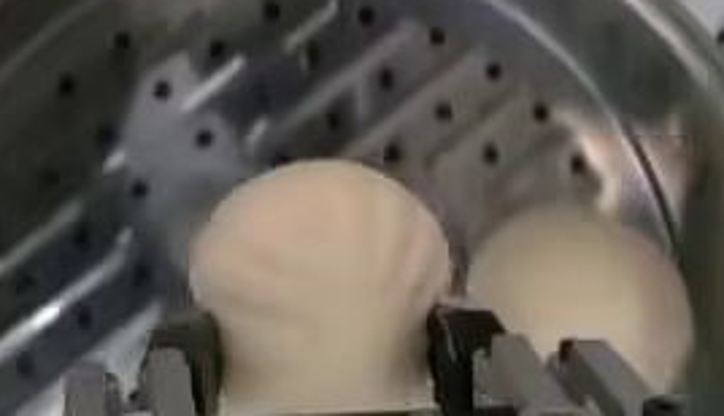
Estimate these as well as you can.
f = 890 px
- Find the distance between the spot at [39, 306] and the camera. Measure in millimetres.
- 301 millimetres.
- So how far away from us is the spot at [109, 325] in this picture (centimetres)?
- 30.5 centimetres.
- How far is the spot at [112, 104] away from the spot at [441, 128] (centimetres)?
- 11.6 centimetres.
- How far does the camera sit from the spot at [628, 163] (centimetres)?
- 31.1 centimetres.
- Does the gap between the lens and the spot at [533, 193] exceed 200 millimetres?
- Yes.
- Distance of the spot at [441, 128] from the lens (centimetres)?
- 31.9 centimetres.
